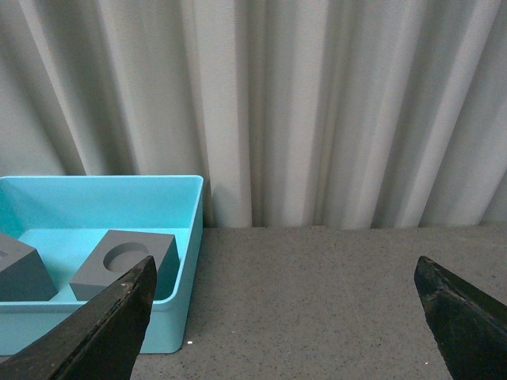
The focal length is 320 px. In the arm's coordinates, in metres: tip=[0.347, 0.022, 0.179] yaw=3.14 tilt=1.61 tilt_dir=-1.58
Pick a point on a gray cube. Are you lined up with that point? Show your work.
Gray cube: at (120, 249)
Where the gripper would land if it went straight down: below the image
Gap right in the image ≈ -0.177 m
Gap up in the image ≈ 0.233 m
Image right, in the arm's axes = (cos(yaw), sin(yaw)) = (cos(3.14), sin(3.14)) = (-1.000, 0.002)
Image up, in the arm's axes = (-sin(yaw), cos(yaw)) = (-0.002, -1.000)
Move = gap right · image right + gap up · image up = -0.177 · (-1.000, 0.002) + 0.233 · (-0.002, -1.000) = (0.177, -0.233) m
Target = tip + move = (0.347, 0.022) + (0.177, -0.233) = (0.524, -0.211) m
Length of the move = √(0.177² + (-0.233)²) = 0.293 m
Lined up (within 0.02 m)? 0.293 ≥ 0.02, so no
